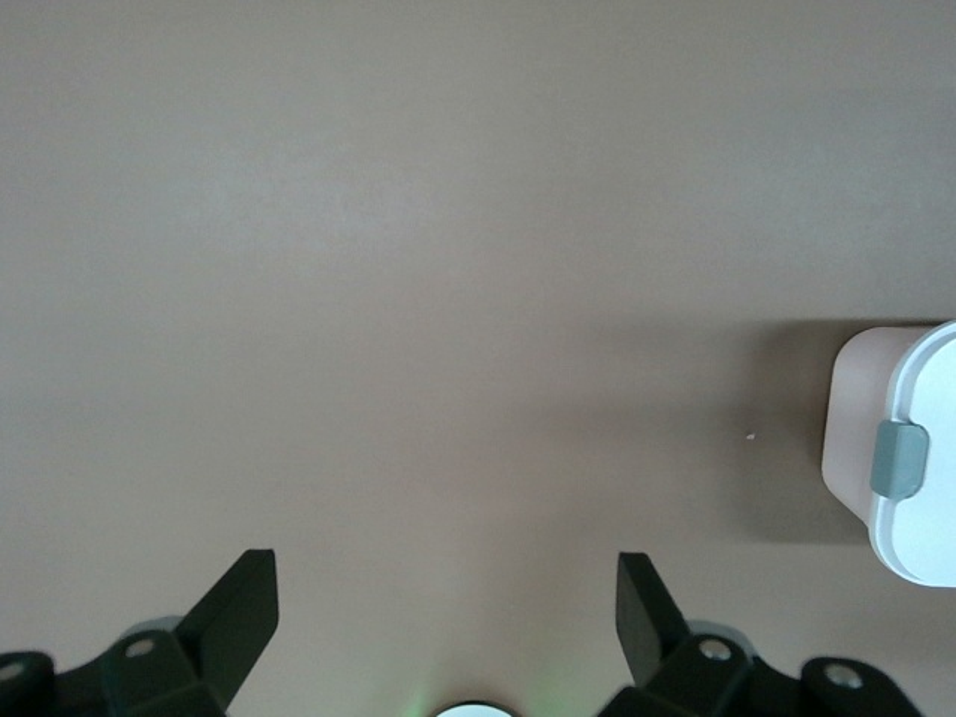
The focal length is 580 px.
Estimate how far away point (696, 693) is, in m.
0.091
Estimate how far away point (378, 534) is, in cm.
66.3
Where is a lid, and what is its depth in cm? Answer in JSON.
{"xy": [914, 456], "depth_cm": 47.2}
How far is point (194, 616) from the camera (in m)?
0.118
